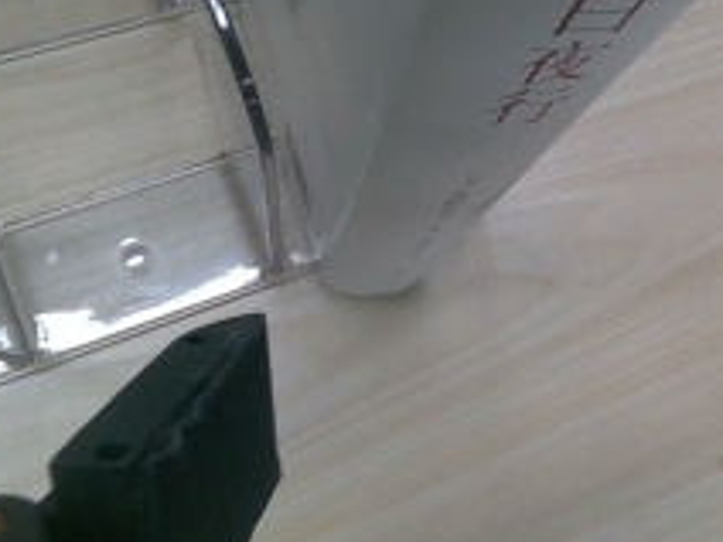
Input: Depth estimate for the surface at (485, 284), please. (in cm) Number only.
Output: 26.1
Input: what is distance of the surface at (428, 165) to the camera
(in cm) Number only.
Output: 15.1
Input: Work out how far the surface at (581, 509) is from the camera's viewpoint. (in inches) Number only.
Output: 9.8
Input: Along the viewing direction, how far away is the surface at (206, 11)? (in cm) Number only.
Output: 27.1
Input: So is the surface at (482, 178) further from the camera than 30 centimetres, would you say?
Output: no
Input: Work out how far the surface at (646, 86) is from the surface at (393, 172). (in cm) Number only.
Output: 17.5
